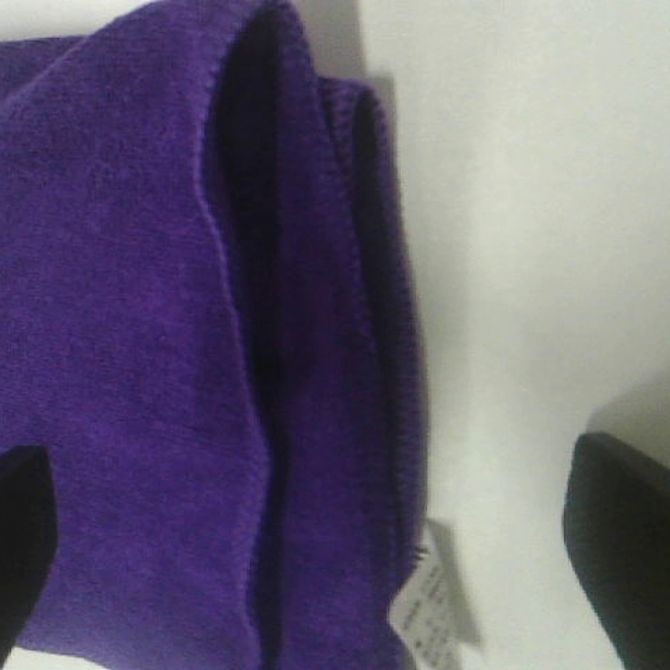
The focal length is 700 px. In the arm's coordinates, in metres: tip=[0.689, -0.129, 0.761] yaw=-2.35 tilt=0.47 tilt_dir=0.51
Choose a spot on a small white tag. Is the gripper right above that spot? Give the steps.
Small white tag: pixel (433, 606)
Going straight down, the gripper lands at: (347, 451)
Gap right in the image ≈ 0.017 m
Gap up in the image ≈ -0.032 m
Image right, in the arm's axes = (cos(yaw), sin(yaw)) = (cos(-2.35), sin(-2.35)) = (-0.703, -0.711)
Image up, in the arm's axes = (-sin(yaw), cos(yaw)) = (0.711, -0.703)
Move = gap right × image right + gap up × image up = 0.017 × (-0.703, -0.711) + (-0.032) × (0.711, -0.703) = (-0.035, 0.010) m
Target = tip + move = (0.689, -0.129) + (-0.035, 0.010) = (0.654, -0.119) m
Distance to move = √((-0.035)² + 0.010²) = 0.036 m
Lined up (within 0.02 m)? 0.036 ≥ 0.02, so no
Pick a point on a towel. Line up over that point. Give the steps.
Towel: pixel (97, 320)
Going straight down, the gripper lands at: (347, 451)
Gap right in the image ≈ -0.065 m
Gap up in the image ≈ 0.017 m
Image right, in the arm's axes = (cos(yaw), sin(yaw)) = (cos(-2.35), sin(-2.35)) = (-0.703, -0.711)
Image up, in the arm's axes = (-sin(yaw), cos(yaw)) = (0.711, -0.703)
Move = gap right × image right + gap up × image up = -0.065 × (-0.703, -0.711) + 0.017 × (0.711, -0.703) = (0.058, 0.034) m
Target = tip + move = (0.689, -0.129) + (0.058, 0.034) = (0.747, -0.095) m
Distance to move = √(0.058² + 0.034²) = 0.067 m
Lined up before moving (within 0.02 m)? 0.067 ≥ 0.02, so no
